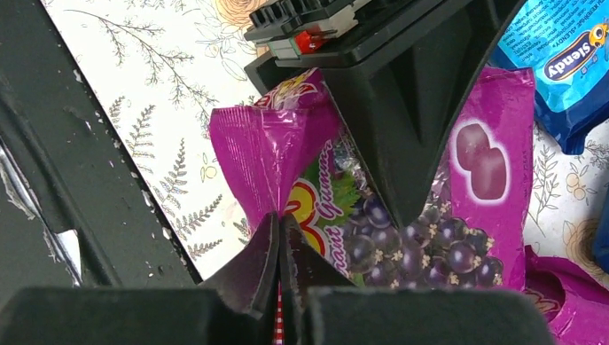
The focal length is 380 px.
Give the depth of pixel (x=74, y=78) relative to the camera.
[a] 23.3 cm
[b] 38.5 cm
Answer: a
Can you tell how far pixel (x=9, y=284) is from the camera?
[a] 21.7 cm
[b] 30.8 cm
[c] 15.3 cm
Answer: a
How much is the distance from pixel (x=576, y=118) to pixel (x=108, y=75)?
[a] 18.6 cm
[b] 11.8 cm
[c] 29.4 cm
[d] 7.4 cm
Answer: c
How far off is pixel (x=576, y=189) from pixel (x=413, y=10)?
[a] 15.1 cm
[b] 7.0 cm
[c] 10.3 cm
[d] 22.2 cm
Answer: d
